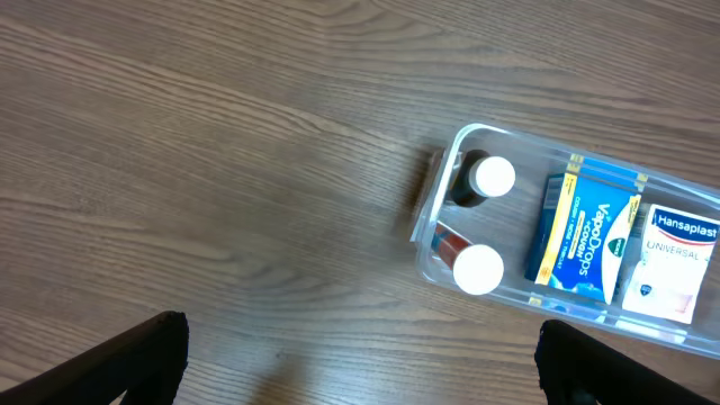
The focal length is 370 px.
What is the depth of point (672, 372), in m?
0.408
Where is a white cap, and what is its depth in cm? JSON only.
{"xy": [478, 268], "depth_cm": 24.5}
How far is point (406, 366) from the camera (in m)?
0.394
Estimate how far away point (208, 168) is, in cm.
37.2
